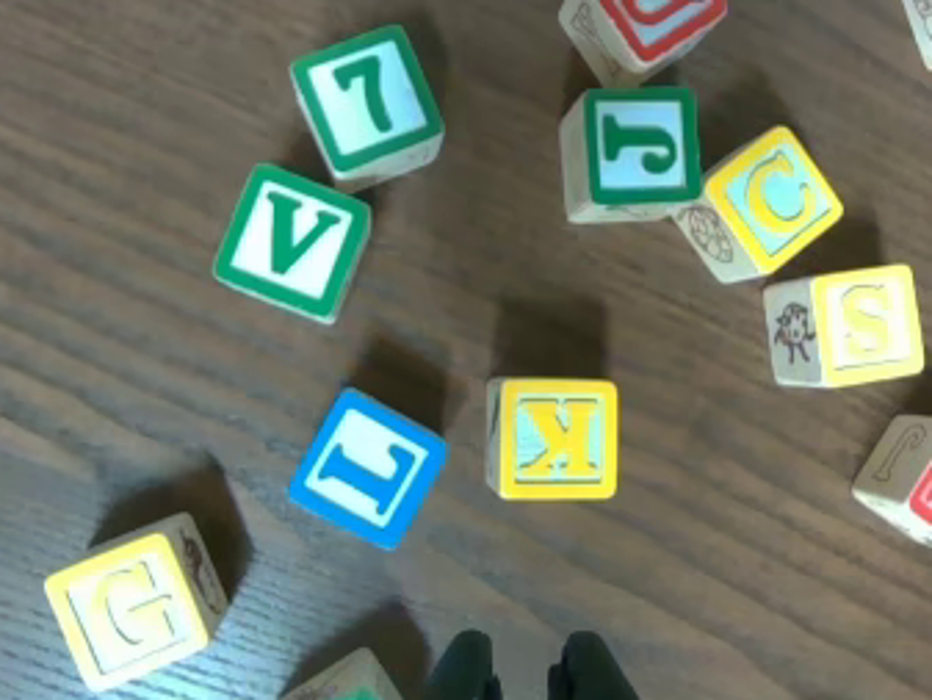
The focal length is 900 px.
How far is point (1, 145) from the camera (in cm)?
23.4
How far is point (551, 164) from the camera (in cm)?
25.7
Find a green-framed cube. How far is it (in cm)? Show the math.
Position in the image: (300, 228)
Endpoints: (234, 219), (354, 267)
Apparent span = sqrt((354 - 234)^2 + (267 - 219)^2) = 129 px
True span: about 3.1 cm
Distance = focal length * true span / apparent span = 900 * 3.1 / 129 = 21.6 cm
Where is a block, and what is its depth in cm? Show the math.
Position in the image: (139, 601)
Endpoints: (112, 540), (165, 665)
Apparent span = sqrt((165 - 112)^2 + (665 - 540)^2) = 136 px
True span: about 3.2 cm
Distance = focal length * true span / apparent span = 900 * 3.2 / 136 = 21.2 cm
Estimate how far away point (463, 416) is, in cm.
25.3
